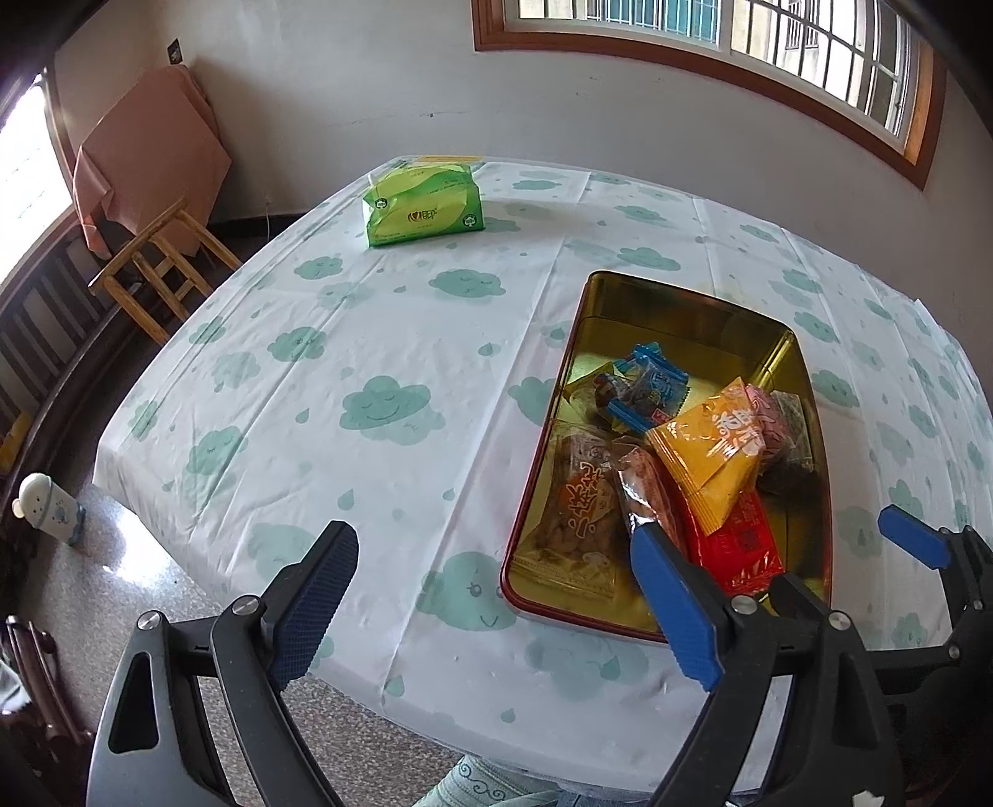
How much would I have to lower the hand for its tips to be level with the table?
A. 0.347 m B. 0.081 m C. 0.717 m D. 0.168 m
B. 0.081 m

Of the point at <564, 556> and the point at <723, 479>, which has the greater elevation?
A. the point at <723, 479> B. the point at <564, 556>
A. the point at <723, 479>

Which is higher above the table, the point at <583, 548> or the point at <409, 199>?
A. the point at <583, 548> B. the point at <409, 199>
B. the point at <409, 199>

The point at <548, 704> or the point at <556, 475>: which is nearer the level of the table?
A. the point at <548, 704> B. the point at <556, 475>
A. the point at <548, 704>

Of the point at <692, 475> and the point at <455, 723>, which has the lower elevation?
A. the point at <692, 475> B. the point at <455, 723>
B. the point at <455, 723>

